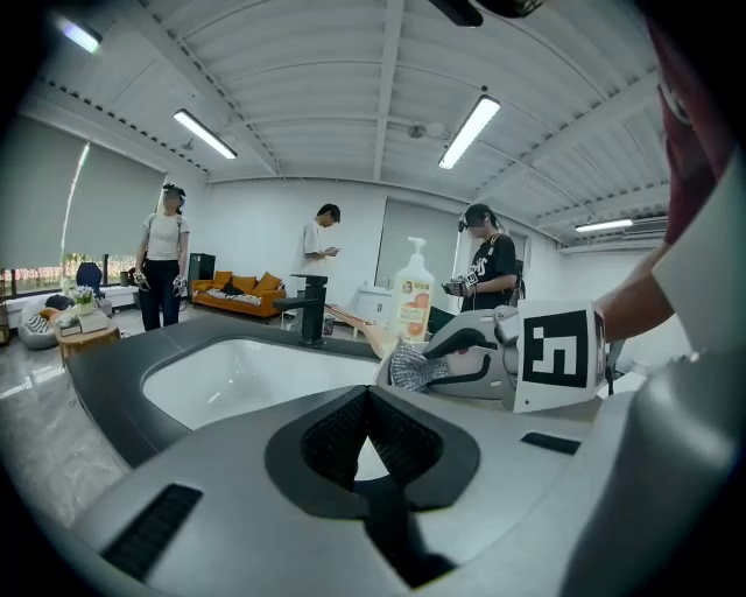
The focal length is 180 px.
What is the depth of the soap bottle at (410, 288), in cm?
43.3
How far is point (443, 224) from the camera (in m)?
3.192
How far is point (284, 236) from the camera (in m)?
3.012
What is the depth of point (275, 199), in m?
2.912
